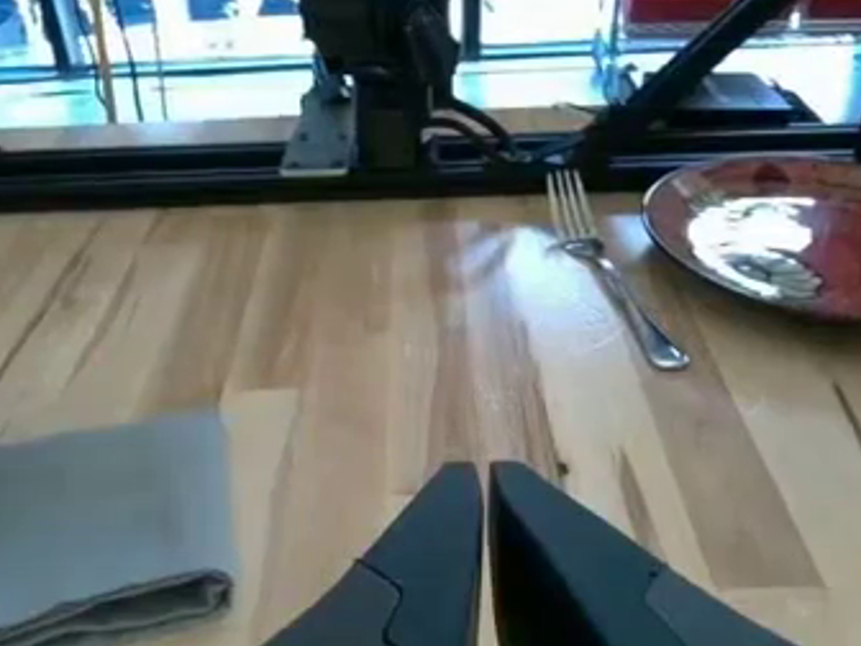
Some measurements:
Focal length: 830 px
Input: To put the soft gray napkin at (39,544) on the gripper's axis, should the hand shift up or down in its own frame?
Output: down
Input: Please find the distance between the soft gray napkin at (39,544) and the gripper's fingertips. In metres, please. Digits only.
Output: 0.317
